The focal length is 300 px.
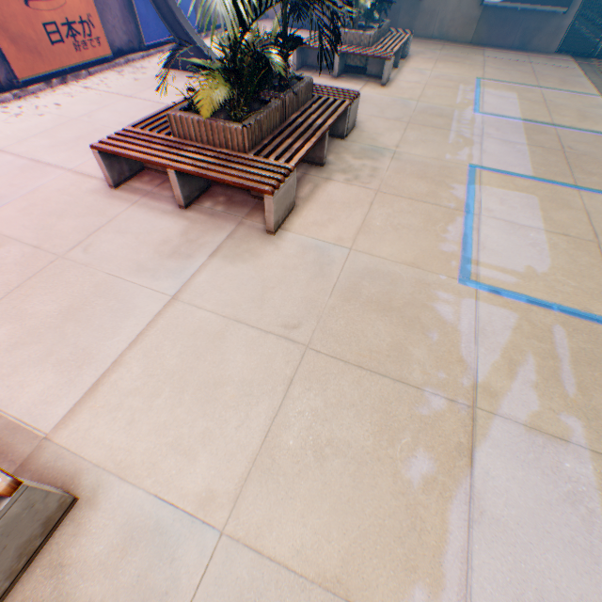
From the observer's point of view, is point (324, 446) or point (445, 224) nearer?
point (324, 446)

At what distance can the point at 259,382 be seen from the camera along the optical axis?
258 cm

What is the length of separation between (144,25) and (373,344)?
11168mm

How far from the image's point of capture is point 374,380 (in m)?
2.63

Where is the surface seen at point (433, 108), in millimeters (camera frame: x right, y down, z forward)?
(3113, -4531, 7090)

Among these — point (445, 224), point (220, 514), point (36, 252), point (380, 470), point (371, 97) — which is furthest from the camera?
point (371, 97)

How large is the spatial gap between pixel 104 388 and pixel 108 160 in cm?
328

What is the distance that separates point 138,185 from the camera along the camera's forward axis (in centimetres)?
447

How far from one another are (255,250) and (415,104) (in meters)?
6.34

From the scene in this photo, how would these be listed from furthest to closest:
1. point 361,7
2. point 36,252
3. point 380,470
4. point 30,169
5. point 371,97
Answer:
1. point 361,7
2. point 371,97
3. point 30,169
4. point 36,252
5. point 380,470

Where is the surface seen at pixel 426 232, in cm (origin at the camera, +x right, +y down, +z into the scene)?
(167, -91, 401)

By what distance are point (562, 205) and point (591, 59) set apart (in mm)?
12093

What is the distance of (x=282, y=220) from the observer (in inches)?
156

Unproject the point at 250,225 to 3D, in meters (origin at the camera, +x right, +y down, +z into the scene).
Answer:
(-0.66, -1.00, 3.97)

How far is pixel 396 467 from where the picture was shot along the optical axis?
2199 millimetres

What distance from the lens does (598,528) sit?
6.60 ft

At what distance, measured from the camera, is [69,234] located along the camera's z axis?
12.2 feet

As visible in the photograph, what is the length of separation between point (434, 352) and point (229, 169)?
3.07 meters

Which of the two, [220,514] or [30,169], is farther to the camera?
[30,169]

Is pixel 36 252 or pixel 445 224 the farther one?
pixel 445 224

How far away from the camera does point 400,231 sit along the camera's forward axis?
13.1 ft

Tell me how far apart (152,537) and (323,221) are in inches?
141

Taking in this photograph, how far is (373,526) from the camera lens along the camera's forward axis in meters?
1.97
